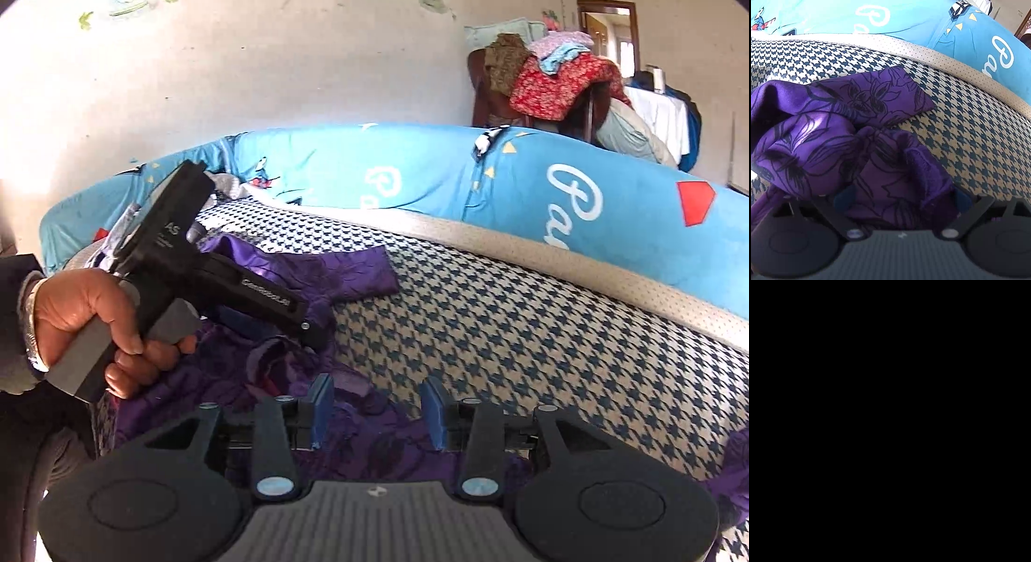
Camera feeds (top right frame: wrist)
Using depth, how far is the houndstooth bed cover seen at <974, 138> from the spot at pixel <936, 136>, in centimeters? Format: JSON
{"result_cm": 7.1}
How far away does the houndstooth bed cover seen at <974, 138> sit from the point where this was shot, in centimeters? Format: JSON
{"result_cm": 23.6}
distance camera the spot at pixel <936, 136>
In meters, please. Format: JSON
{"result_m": 0.222}
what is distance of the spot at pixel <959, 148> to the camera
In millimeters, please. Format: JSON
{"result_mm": 221}
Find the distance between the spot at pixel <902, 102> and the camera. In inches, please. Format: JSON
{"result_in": 8.9}
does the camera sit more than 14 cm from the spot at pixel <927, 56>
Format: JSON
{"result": true}
